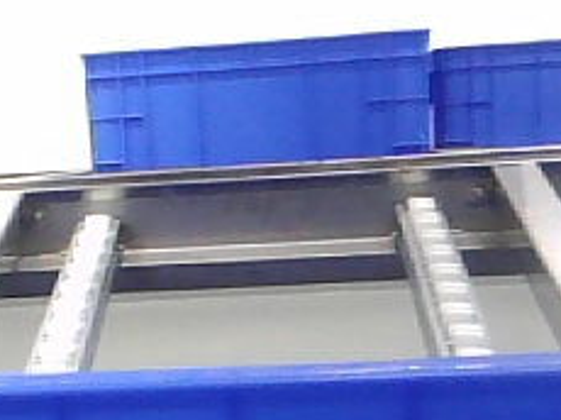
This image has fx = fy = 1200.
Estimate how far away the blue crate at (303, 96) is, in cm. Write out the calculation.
Physical size ≈ 42.0 cm
Opposite edges: (91, 115), (426, 91)
Apparent size = √((426 - 91)² + (115 - 91)²) = 336 px
Distance = focal length × physical size / apparent size = 1200 × 42.0 / 336 = 150.0 cm
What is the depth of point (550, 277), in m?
0.971
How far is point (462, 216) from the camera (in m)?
1.140
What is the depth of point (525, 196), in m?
1.068
